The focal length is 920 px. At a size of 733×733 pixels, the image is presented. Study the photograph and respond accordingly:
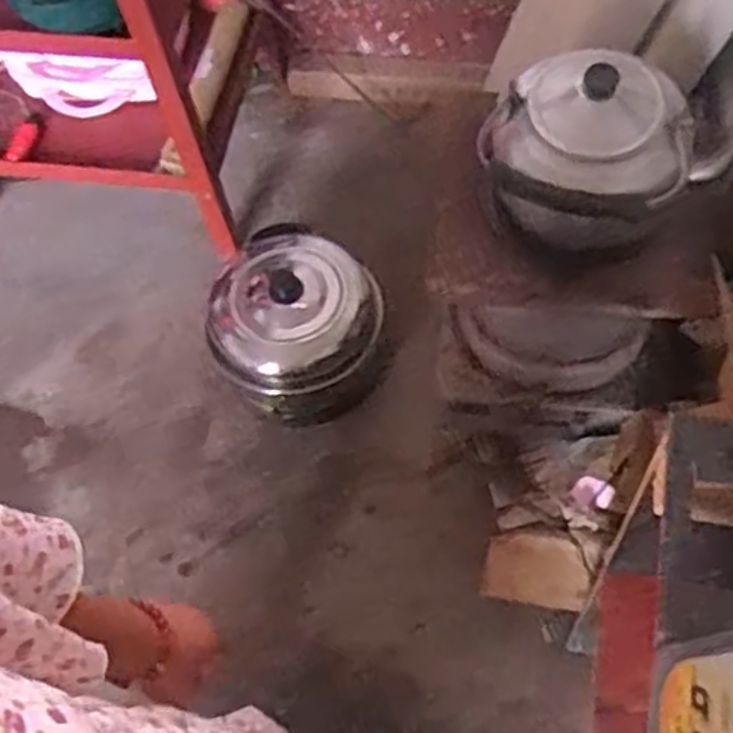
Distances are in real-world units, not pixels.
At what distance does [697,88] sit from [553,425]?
0.52 metres

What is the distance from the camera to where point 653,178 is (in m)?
0.99

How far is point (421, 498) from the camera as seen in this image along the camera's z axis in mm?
1468

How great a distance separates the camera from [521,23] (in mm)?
1533

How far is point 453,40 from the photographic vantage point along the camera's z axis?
1680 mm

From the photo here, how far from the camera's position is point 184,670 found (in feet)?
2.19

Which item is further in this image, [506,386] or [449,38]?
[449,38]

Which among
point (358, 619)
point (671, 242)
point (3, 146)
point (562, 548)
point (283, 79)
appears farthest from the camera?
point (283, 79)

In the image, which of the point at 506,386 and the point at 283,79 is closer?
the point at 506,386

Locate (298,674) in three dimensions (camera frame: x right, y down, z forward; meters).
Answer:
(-0.102, 0.462, 1.401)

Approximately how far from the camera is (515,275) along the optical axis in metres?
1.10

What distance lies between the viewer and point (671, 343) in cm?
127.2

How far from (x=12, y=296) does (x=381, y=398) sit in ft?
2.51

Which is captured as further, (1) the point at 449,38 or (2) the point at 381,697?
(1) the point at 449,38

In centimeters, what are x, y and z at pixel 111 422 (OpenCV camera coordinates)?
(-44.6, 9.8, 162.9)

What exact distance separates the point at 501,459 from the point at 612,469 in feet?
0.61

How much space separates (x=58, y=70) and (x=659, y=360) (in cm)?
109.5

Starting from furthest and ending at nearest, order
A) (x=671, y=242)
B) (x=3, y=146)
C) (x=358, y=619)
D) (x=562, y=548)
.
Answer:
(x=3, y=146), (x=358, y=619), (x=562, y=548), (x=671, y=242)

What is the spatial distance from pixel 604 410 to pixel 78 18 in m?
0.93

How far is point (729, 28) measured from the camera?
3.715 ft

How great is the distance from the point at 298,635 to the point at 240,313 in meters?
0.51

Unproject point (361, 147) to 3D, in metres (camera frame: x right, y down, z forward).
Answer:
(-0.009, -0.429, 1.805)

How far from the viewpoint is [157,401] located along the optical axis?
164.1 cm
